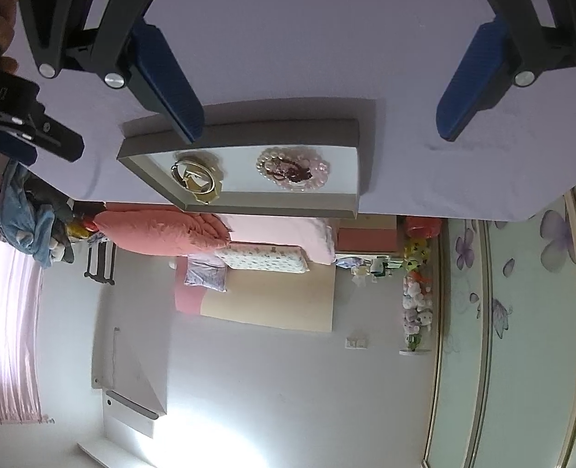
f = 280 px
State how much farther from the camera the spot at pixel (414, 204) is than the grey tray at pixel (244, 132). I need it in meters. The spot at pixel (414, 204) sits 0.151 metres further back.
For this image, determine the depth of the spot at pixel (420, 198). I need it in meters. Estimated at 0.414 metres.
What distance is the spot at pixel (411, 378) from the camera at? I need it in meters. Estimated at 1.885 metres.
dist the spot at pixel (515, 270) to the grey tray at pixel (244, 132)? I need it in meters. They're about 1.272 metres apart.
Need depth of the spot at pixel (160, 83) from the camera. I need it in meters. 0.074 metres from the camera.
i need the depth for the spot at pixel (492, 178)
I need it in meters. The camera is 0.317 metres from the spot at pixel (492, 178).
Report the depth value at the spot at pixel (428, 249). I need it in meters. The camera is 1.966 metres from the spot at pixel (428, 249).
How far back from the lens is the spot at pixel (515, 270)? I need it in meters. About 0.951 metres from the camera.
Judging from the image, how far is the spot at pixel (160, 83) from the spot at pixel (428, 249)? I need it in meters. Around 2.198 metres.
